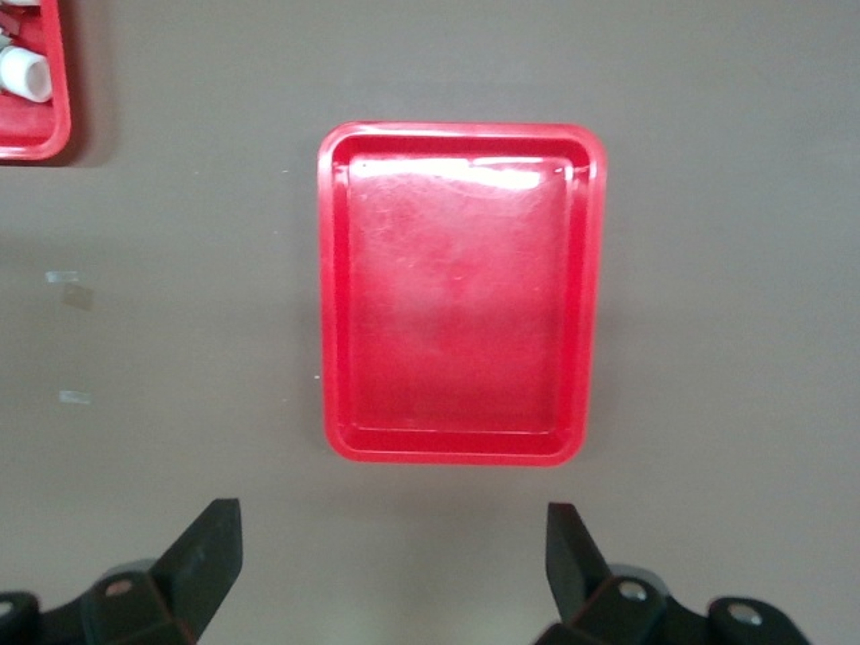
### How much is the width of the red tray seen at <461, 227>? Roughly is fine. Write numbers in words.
twenty-six centimetres

